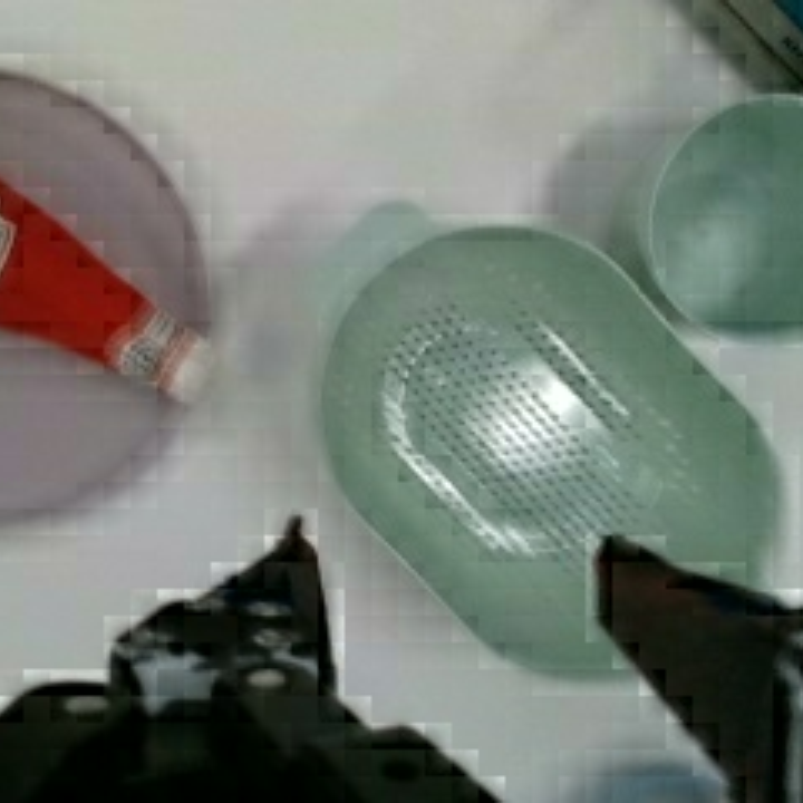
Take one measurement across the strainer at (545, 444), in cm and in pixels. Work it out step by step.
Physical size ≈ 17.5 cm
Edges: (412, 566), (670, 332)
Size in pixels = √((670 - 412)² + (566 - 332)²) = 348 px
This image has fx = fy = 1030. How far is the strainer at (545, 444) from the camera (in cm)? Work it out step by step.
Distance from the camera = focal length × physical size / size in pixels = 1030 × 17.5 / 348 = 51.8 cm
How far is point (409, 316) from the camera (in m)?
0.533
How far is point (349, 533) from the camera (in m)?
0.573
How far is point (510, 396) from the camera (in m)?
0.538
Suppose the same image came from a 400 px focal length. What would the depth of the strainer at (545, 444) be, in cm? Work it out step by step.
Distance from the camera = focal length × physical size / size in pixels = 400 × 17.5 / 348 = 20.1 cm
